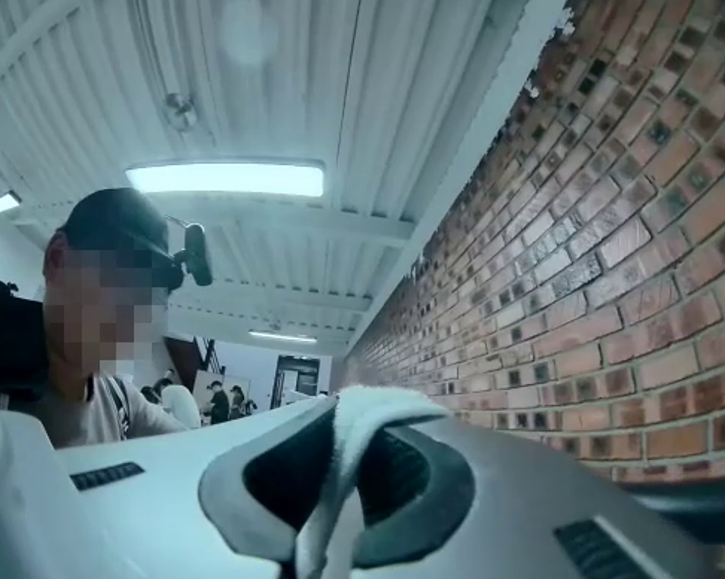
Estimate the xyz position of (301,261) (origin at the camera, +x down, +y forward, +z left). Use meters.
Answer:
(-0.307, 2.347, 0.656)

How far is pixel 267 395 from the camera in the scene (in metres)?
5.619

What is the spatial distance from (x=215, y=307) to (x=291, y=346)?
5.510 ft

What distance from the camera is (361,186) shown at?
150.2 cm

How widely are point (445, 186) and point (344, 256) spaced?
4.336 ft

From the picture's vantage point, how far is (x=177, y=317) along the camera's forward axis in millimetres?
4008

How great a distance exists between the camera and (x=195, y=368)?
542.5 cm

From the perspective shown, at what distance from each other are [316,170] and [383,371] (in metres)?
1.594

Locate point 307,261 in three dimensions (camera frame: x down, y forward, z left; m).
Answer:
(-0.305, 2.344, 0.589)

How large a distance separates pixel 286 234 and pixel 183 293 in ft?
9.379

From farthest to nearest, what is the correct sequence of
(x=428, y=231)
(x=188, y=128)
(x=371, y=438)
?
(x=428, y=231) > (x=188, y=128) > (x=371, y=438)

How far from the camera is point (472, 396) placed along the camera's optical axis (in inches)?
28.51

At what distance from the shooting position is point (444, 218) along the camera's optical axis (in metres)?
1.121

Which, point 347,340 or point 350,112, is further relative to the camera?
point 347,340

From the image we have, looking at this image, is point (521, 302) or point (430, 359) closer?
point (521, 302)

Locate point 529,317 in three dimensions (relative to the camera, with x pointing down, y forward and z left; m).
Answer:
(0.077, 0.551, -0.462)

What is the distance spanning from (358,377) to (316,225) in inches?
83.30

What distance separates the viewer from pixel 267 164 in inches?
35.10

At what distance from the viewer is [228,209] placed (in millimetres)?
1535

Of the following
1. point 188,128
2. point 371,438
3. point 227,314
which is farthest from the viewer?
point 227,314

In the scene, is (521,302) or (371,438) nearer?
(371,438)

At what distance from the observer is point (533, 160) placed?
1.770 ft

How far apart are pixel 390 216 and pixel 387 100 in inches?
34.68
